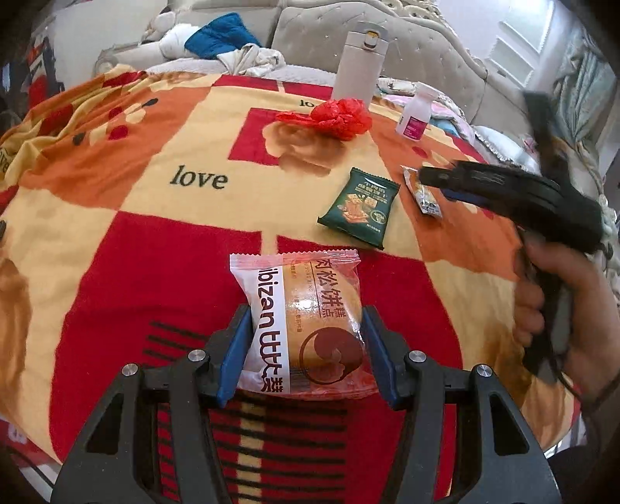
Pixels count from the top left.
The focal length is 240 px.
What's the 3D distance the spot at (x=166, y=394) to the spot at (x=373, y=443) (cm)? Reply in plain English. It's about 10.3 centimetres.
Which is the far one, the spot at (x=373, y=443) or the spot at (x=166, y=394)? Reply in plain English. The spot at (x=373, y=443) is deeper.
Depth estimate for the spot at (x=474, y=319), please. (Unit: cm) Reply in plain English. 15.4 centimetres.
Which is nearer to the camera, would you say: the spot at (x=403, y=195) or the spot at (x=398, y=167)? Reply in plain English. The spot at (x=403, y=195) is nearer.
